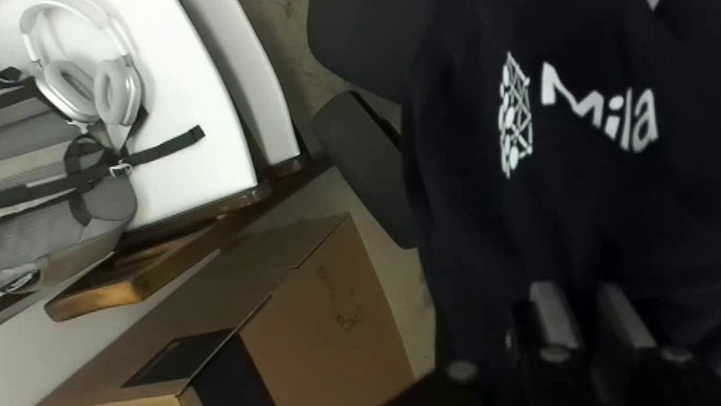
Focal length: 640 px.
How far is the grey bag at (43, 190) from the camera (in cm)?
100.8
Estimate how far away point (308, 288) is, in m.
1.421
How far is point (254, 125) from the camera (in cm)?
113.1
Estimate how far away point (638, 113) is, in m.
0.192
